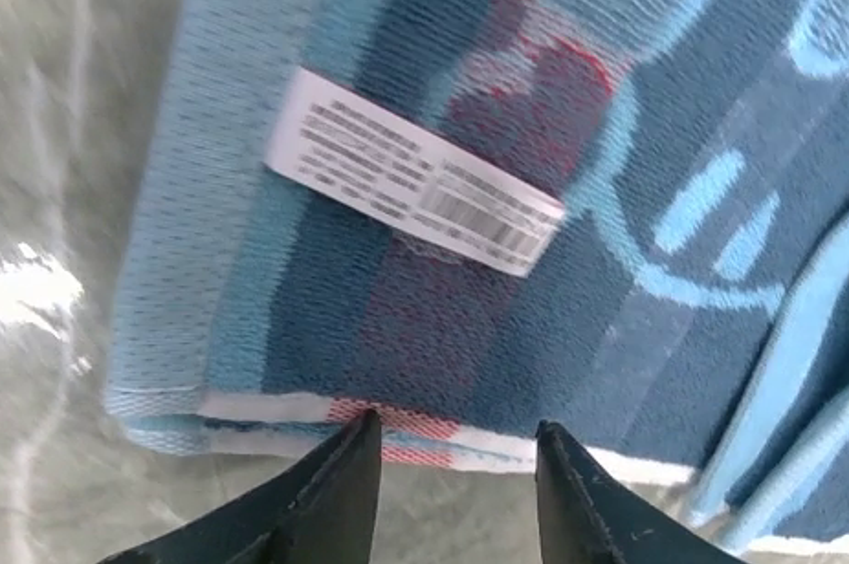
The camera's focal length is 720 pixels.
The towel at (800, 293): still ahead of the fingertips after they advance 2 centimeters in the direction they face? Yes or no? yes
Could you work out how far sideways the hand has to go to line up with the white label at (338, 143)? It comes to 1.8 centimeters to the left.
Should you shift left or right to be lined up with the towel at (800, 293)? Looks like right.
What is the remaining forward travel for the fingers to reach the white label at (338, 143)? The white label at (338, 143): 1.7 centimeters.
